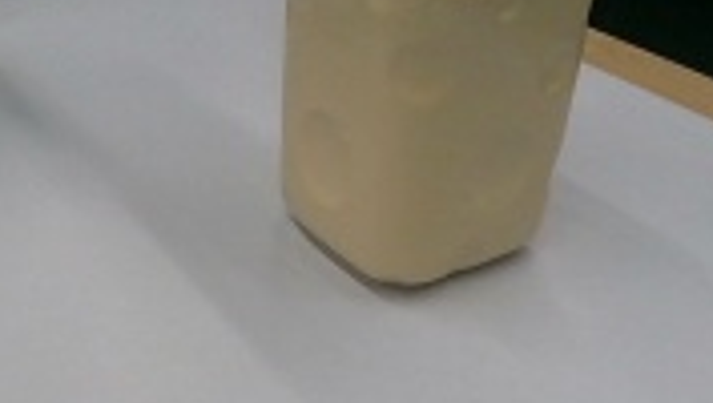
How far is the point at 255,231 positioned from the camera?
1.115 feet

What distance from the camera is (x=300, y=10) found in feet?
0.97

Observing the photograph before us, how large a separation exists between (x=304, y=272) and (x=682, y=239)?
0.509 feet

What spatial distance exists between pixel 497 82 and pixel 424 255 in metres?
0.06

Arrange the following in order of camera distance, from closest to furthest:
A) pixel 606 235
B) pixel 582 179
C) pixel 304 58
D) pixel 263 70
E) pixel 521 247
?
pixel 304 58 < pixel 521 247 < pixel 606 235 < pixel 582 179 < pixel 263 70

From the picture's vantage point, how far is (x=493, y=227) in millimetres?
313

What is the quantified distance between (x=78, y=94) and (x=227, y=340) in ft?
0.68

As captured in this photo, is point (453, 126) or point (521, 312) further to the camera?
point (521, 312)

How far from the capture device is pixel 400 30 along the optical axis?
0.26m

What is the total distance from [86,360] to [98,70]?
9.28 inches

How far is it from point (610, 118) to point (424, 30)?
9.00 inches

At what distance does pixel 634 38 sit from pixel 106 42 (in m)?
1.32

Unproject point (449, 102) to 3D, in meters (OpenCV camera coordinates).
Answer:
(0.028, -0.029, 0.271)

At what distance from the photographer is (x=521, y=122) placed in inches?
11.59

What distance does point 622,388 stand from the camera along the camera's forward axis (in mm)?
278

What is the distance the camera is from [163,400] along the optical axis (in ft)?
0.84

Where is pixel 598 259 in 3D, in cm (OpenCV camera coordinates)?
(9.2, 2.3, 34.2)

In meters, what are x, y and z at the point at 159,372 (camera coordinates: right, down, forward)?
(-0.061, 0.053, 0.265)

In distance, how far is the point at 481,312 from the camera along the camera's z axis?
307 mm

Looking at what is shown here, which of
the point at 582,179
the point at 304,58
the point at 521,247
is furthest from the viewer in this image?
the point at 582,179

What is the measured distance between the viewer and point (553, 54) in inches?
11.36

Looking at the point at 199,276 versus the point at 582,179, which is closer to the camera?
the point at 199,276

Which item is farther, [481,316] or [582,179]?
[582,179]
